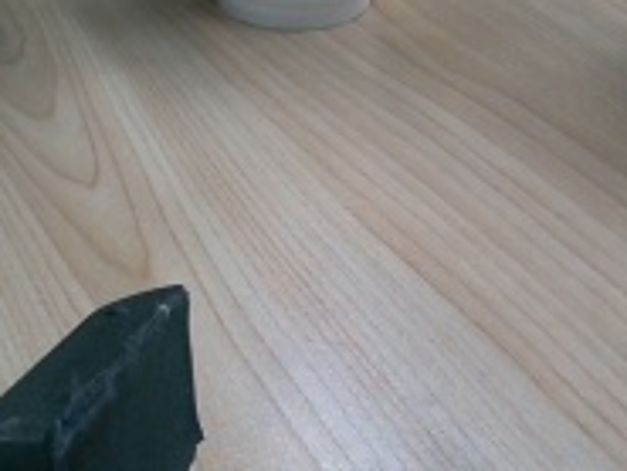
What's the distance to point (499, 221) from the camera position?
The photo places point (499, 221) at a depth of 19.0 cm.
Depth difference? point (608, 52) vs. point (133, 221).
Along the optical axis, point (608, 52) is offset behind point (133, 221) by 6.4 cm.
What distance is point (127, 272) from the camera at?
Point (127, 272) has a depth from the camera of 18.0 cm.
